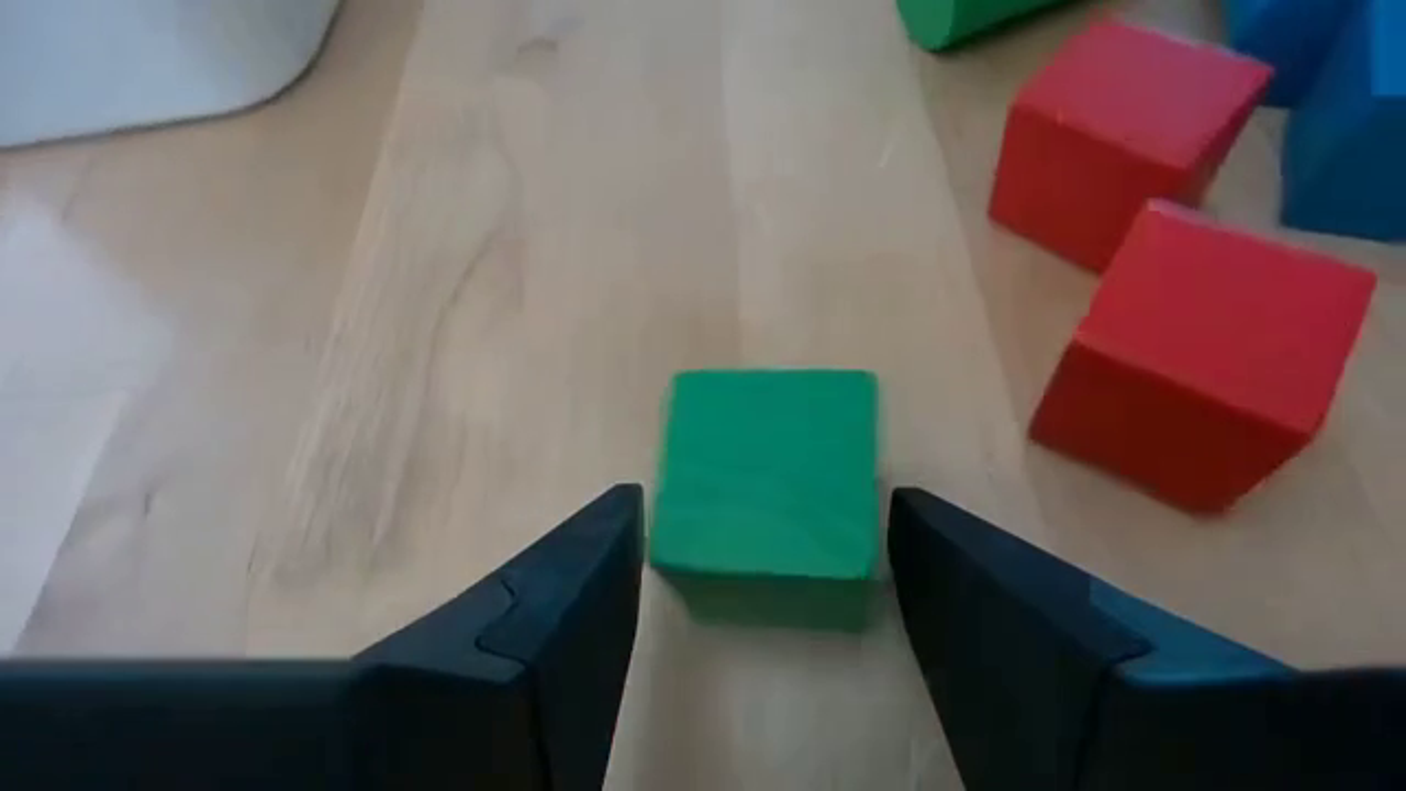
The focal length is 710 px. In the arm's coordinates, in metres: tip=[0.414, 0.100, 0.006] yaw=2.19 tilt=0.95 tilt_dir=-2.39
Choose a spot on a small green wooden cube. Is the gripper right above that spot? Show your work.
Small green wooden cube: at (767, 471)
Where the gripper would land: (774, 526)
Gap right in the image ≈ 0.001 m
Gap up in the image ≈ -0.001 m
Image right, in the arm's axes = (cos(yaw), sin(yaw)) = (cos(2.19), sin(2.19)) = (-0.580, 0.814)
Image up, in the arm's axes = (-sin(yaw), cos(yaw)) = (-0.814, -0.580)
Move = gap right · image right + gap up · image up = 0.001 · (-0.580, 0.814) + (-0.001) · (-0.814, -0.580) = (0.000, 0.001) m
Goal = tip + move = (0.414, 0.100) + (0.000, 0.001) = (0.414, 0.101) m
Distance to move = √(0.000² + 0.001²) = 0.001 m
Lined up (within 0.02 m)? 0.001 < 0.02, so yes
